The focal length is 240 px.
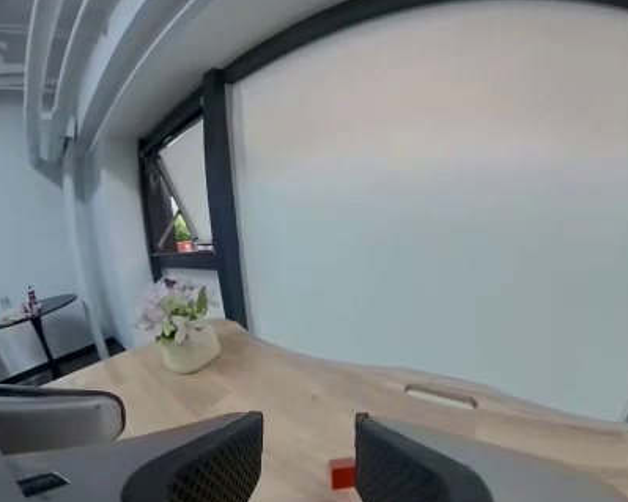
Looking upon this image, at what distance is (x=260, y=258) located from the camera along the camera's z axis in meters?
1.01

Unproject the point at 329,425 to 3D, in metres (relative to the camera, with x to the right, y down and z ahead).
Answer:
(0.022, 0.237, 0.269)

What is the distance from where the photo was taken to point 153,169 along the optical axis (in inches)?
57.27

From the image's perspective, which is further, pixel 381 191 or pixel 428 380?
pixel 381 191

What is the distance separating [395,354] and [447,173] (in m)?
0.58

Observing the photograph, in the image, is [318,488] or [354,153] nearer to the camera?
[318,488]

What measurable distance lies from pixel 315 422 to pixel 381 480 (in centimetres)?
26.1

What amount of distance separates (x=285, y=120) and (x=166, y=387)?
0.92m

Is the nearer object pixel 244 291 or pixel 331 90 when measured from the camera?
pixel 331 90

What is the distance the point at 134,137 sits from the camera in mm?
1373

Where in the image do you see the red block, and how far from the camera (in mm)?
[343, 477], 170 mm

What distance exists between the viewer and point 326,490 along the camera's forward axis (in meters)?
0.17

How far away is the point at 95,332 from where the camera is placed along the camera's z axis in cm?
153.3

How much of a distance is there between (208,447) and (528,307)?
76.0 centimetres

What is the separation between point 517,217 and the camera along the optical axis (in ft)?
1.68

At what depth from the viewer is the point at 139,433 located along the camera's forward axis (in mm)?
235

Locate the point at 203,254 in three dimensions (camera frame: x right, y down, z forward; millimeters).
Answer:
(-556, 4, 1142)

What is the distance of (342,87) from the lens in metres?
0.73

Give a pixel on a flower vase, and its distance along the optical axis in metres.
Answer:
(188, 351), 0.401 metres
